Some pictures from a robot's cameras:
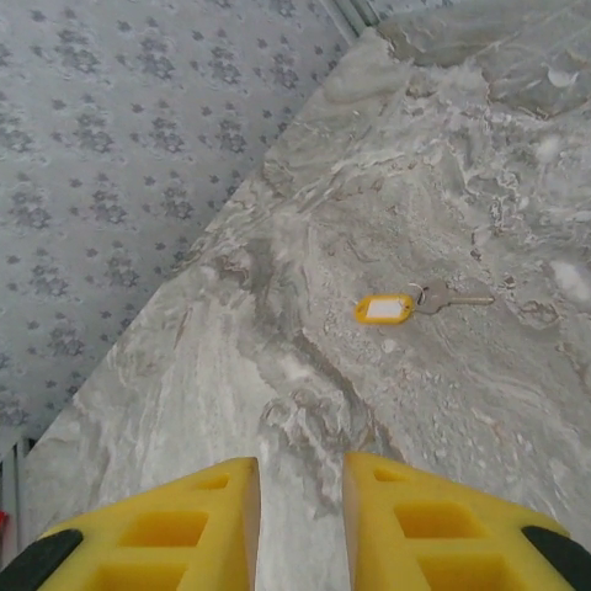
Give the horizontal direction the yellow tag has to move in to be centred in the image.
left
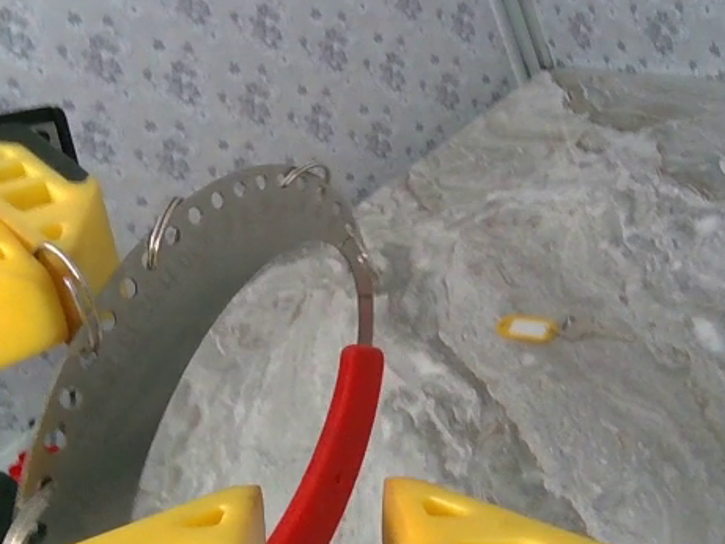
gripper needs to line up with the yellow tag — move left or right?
right
